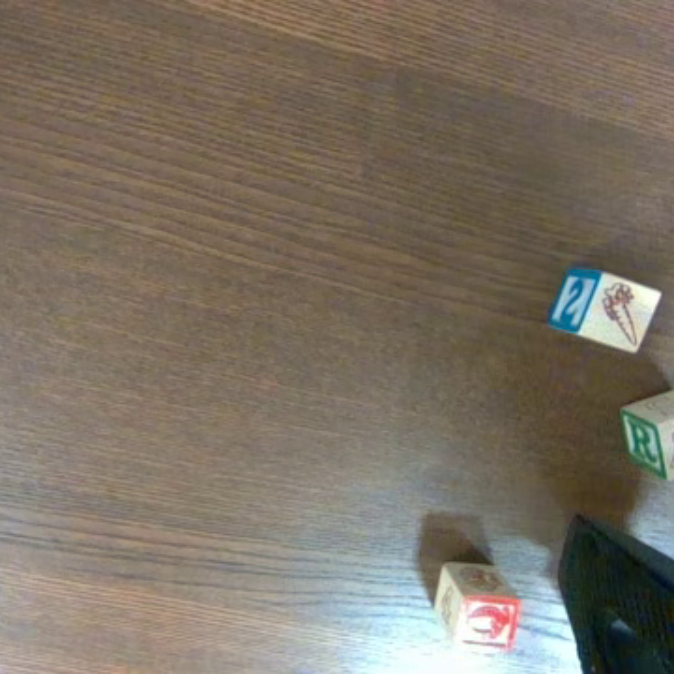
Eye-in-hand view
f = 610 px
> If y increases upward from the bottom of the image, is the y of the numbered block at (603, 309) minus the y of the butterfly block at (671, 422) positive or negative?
positive
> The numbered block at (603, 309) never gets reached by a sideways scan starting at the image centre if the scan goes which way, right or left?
left
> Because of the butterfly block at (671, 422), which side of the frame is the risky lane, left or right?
right
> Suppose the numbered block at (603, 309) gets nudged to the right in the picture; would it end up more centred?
no
